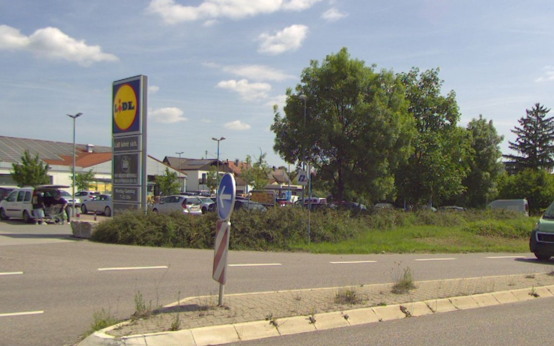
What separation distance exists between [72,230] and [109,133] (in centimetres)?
423

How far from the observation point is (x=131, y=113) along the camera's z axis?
62.3 ft

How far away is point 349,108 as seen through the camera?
2207cm

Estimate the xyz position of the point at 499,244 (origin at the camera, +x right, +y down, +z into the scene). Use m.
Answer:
(8.48, 2.59, 18.23)

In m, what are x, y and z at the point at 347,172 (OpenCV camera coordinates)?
(3.19, 0.00, 22.03)

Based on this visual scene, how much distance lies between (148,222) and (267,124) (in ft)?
32.2

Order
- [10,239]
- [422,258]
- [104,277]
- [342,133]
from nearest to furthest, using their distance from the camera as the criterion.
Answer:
[104,277]
[422,258]
[10,239]
[342,133]

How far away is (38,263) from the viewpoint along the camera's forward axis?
1061cm

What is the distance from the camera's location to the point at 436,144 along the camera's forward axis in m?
29.1

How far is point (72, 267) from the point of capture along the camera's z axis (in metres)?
10.1

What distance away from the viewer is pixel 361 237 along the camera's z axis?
18848mm

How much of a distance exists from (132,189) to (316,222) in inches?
285

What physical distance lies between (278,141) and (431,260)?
38.5ft

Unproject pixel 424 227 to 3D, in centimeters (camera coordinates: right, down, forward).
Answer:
(665, 237, 2166)

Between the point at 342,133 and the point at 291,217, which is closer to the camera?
the point at 291,217

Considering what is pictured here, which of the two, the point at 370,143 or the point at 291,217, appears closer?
the point at 291,217

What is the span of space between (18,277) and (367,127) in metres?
15.7

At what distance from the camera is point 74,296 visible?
734cm

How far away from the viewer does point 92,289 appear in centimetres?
788

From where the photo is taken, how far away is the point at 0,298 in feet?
23.3

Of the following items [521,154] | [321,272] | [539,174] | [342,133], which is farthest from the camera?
[521,154]

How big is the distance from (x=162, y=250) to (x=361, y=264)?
5.69 m

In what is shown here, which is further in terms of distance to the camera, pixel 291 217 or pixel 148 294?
pixel 291 217
